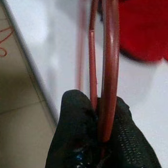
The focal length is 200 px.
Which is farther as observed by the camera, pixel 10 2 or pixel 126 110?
pixel 10 2

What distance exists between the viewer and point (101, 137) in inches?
2.51

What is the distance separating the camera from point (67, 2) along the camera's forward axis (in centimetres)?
27.4

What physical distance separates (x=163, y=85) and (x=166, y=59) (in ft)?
0.15

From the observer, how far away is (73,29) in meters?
0.25

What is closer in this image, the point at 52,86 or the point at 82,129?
the point at 82,129

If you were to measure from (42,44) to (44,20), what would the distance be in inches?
1.59

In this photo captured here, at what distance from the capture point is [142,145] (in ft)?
0.20

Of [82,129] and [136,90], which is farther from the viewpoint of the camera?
[136,90]

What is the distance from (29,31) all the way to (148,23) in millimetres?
144

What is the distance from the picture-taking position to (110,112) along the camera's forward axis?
61 millimetres

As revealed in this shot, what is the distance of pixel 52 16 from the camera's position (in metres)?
0.25

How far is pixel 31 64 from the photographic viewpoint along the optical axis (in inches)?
8.16

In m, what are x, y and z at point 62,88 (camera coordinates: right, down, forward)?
(-0.023, 0.004, 0.202)

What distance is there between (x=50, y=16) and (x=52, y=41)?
4.3 cm

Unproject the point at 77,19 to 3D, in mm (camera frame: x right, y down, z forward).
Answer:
(-9, -87, 262)

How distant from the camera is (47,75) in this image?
0.20m

